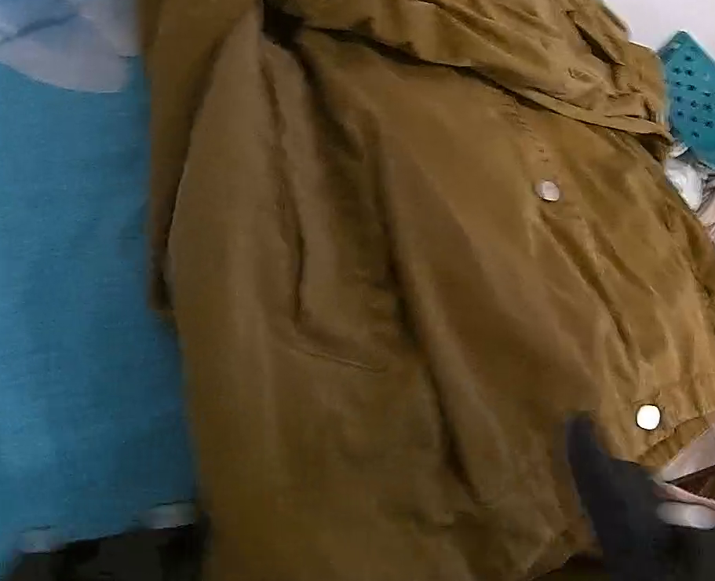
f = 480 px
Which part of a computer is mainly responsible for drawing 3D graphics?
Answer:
The graphics card (GPU)
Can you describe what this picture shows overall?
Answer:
A brown garment with metal snap buttons lies spread out next to a blue cloth surface. Dark gripper parts reach in along the bottom edge, and part of a teal item with holes in it shows at the upper right.
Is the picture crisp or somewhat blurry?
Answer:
Somewhat blurry
Pick the nearer of the spot at column 681, row 27 and the spot at column 143, row 543.
Answer:
the spot at column 143, row 543
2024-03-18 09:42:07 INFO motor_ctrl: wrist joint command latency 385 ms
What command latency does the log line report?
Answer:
385 ms
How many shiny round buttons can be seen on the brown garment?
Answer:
Two
What is the distance between the spot at column 681, row 27 and the turquoise perforated basket at column 701, row 103, measured point to point?
Answer:
6.6 inches
Is the spot at column 172, row 534 or the turquoise perforated basket at column 701, row 103 the nearer one?
Answer:
the spot at column 172, row 534
